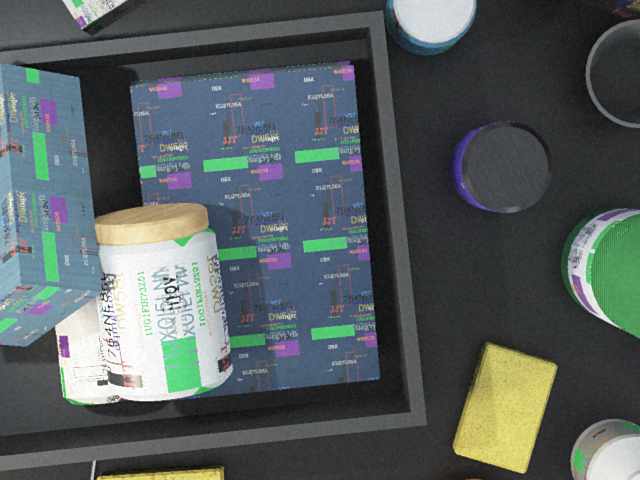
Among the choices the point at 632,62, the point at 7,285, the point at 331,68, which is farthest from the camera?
the point at 632,62

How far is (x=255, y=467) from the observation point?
1.434 m

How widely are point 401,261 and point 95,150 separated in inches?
10.80

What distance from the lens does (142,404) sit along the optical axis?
4.690 ft

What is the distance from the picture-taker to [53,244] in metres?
1.238

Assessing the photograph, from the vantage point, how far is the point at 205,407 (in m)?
1.430

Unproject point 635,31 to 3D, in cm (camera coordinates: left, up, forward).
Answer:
(-23.8, 15.7, 136.9)

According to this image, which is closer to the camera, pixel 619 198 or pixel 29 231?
pixel 29 231

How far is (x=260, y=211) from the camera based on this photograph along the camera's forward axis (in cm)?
133.2

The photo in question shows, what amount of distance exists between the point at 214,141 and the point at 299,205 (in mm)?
78

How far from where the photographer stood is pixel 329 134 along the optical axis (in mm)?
1324

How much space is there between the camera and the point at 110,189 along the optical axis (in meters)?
1.424

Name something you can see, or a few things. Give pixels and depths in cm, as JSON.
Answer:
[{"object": "sponge", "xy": [504, 407], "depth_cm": 140.0}, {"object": "box", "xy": [43, 204], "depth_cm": 124.6}]

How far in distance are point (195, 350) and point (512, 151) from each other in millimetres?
268

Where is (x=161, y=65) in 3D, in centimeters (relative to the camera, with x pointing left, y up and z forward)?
(12.4, 13.6, 142.0)

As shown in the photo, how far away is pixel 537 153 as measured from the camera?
1.304 meters

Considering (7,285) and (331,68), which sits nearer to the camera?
(7,285)

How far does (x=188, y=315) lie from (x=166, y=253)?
0.153ft
